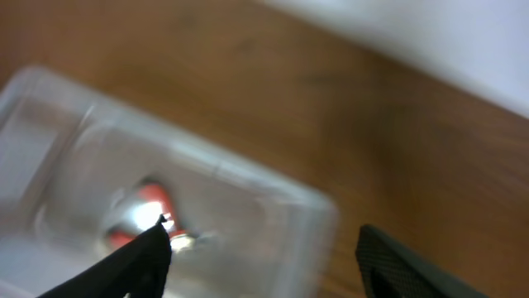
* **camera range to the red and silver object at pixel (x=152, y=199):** 33.2 cm
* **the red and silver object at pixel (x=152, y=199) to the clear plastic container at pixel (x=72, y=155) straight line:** 11.6 cm
